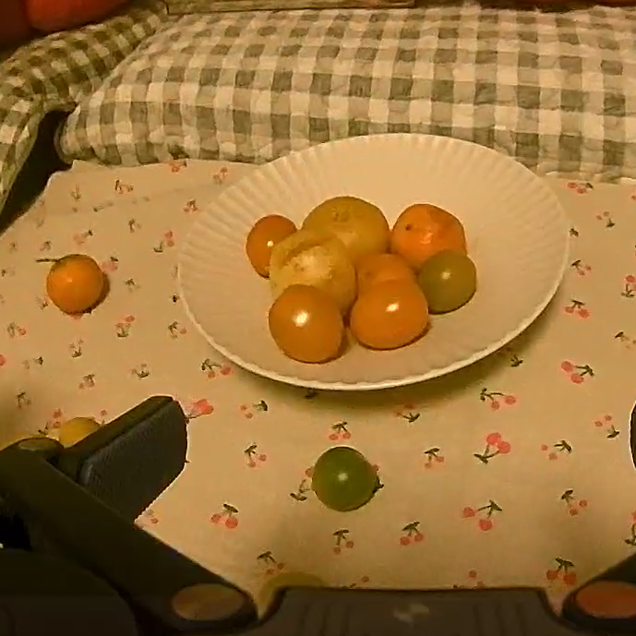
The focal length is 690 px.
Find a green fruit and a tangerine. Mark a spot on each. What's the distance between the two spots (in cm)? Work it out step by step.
Green fruit: pixel (343, 477), depth ≈ 24.4 cm
Tangerine: pixel (76, 282), depth ≈ 33.4 cm
Difference across the image ≈ 16.6 cm
Depth difference = 33.4 - 24.4 = 9.0 cm
Straight-line distance = √(difference across the image² + depth difference²) = √(16.6² + 9.0²) = 18.9 cm
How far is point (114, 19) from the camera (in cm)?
56.0
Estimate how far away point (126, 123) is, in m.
0.435
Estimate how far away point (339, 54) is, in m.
0.433
